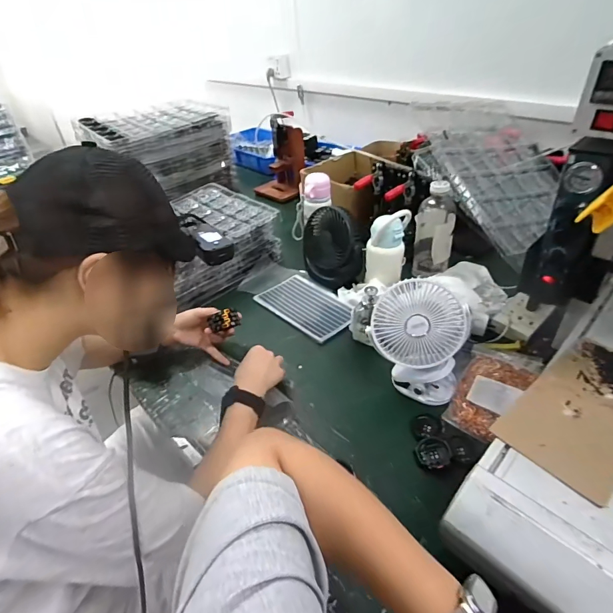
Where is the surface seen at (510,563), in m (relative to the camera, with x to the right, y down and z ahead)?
(0.198, 0.249, 0.383)

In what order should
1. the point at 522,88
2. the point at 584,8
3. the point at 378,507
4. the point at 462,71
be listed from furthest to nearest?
the point at 462,71 → the point at 522,88 → the point at 584,8 → the point at 378,507

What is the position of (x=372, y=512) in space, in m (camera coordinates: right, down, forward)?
(0.055, 0.170, 0.325)

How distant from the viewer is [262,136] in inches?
68.32

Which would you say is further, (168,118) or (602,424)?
(168,118)

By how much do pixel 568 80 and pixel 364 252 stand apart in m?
0.540

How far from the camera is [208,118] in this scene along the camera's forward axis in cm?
132.4

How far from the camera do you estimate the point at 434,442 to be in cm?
61.5

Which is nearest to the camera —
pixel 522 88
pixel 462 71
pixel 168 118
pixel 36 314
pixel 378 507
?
pixel 378 507

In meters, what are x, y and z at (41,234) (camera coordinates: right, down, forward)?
(-0.284, -0.077, 0.423)

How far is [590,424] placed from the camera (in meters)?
0.472

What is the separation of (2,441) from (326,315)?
0.610 metres

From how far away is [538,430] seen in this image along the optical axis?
46.6 centimetres

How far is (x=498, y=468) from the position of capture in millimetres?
438

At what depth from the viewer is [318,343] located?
0.817 metres

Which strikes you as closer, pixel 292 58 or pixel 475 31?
pixel 475 31

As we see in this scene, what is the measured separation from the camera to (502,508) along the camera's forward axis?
0.405 m

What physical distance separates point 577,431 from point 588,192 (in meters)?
0.334

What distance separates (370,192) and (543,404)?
0.718m

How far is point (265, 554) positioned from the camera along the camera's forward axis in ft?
0.832

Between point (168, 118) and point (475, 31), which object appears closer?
point (475, 31)

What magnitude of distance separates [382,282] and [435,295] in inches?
9.98

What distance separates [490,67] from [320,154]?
0.684 metres
